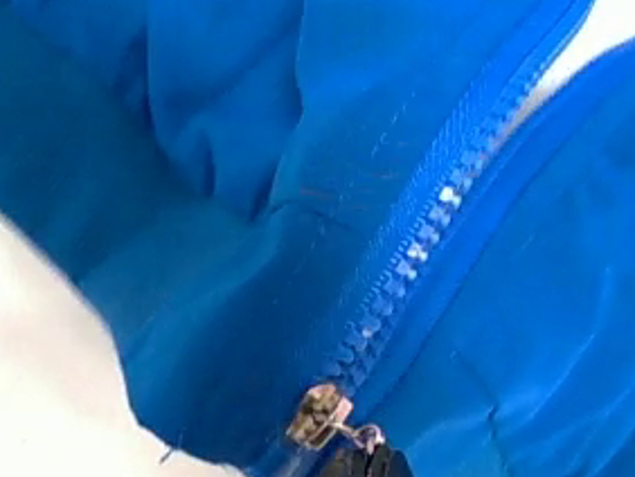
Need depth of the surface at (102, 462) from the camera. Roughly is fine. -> The depth is 30 cm.
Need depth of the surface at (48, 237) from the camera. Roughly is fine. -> The depth is 25 cm.
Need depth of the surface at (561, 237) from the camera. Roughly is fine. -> The depth is 24 cm.
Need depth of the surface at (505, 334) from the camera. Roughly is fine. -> The depth is 23 cm.
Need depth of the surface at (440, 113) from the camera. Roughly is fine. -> The depth is 21 cm.
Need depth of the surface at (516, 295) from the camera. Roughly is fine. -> The depth is 24 cm.
